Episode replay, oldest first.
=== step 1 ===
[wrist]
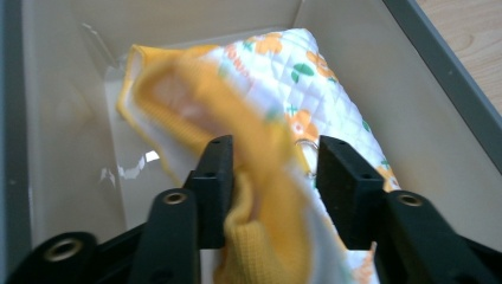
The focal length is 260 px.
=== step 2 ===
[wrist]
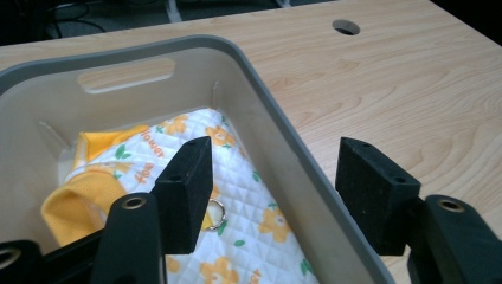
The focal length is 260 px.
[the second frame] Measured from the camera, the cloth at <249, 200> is 0.206 m away.
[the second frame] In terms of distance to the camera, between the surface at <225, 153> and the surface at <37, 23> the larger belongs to the surface at <37, 23>.
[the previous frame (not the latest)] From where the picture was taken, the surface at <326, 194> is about 0.093 m away.
